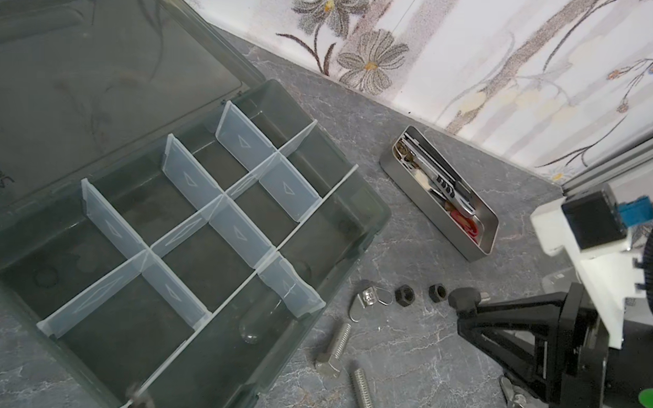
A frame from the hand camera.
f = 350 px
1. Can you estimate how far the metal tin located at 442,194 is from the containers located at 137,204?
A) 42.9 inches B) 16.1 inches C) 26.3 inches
B
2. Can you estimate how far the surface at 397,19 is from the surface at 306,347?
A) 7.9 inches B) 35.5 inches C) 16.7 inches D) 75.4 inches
C
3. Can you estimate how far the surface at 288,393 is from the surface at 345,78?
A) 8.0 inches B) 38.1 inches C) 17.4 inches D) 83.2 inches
C
